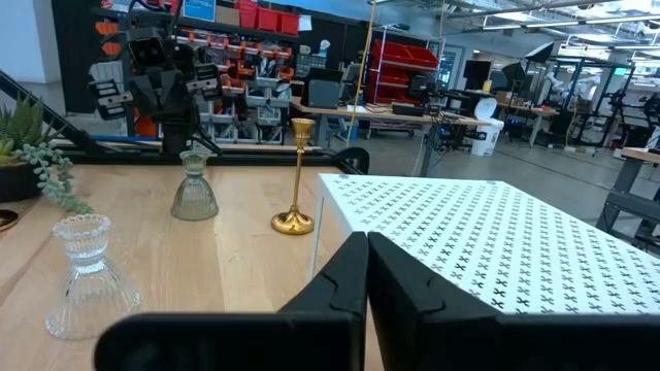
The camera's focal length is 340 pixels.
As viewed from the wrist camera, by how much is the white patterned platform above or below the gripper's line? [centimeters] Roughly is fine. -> 7 centimeters down.
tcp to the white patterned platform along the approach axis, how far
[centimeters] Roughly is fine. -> 9 centimeters.
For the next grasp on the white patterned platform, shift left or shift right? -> Right.
